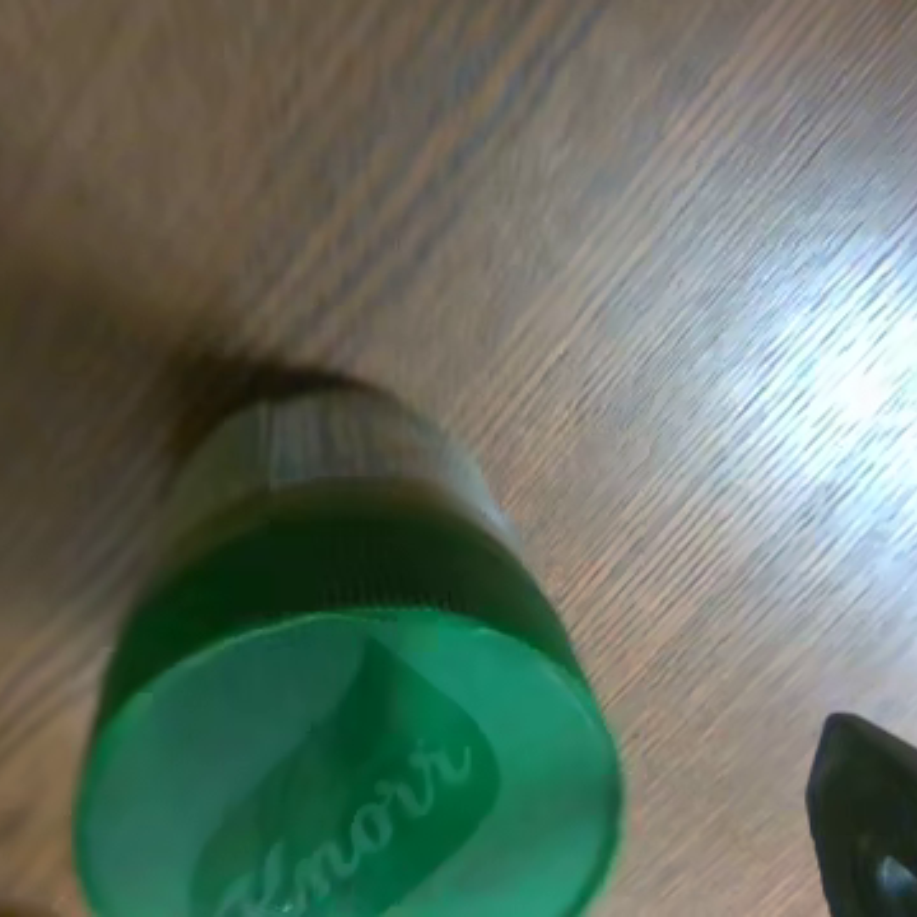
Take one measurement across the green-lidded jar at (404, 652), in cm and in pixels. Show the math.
Real size ~ 5.3 cm
Edge pixels: (115, 652), (571, 652)
Size in pixels = 571 - 115 = 456 px
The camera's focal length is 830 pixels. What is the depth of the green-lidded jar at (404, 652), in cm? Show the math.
Distance from the camera = focal length * real size / size in pixels = 830 * 5.3 / 456 = 9.6 cm
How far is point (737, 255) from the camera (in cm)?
16.3
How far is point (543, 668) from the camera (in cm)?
9.1
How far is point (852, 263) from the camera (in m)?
0.166
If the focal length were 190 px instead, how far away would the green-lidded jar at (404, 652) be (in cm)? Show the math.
Distance from the camera = focal length * real size / size in pixels = 190 * 5.3 / 456 = 2.2 cm
